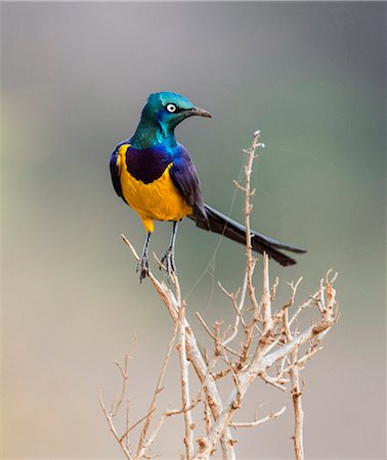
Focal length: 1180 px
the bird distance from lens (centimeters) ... 109.9
